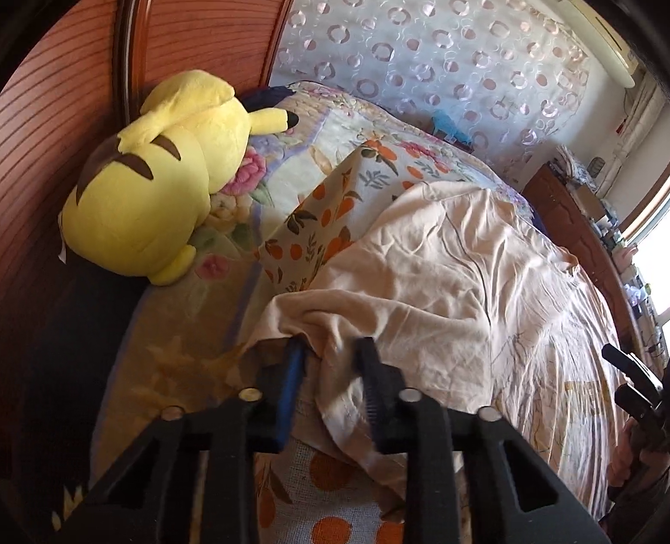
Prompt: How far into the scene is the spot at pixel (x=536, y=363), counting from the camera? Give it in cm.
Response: About 16.6cm.

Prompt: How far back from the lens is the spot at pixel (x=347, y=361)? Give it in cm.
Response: About 10.8cm.

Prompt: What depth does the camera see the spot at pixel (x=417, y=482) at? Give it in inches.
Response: The depth is 1.8in.

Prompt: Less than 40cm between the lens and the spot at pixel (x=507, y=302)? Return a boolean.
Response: True

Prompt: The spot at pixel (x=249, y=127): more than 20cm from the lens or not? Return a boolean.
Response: True

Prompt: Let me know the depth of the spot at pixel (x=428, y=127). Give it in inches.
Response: The camera is 64.9in from the spot at pixel (x=428, y=127).

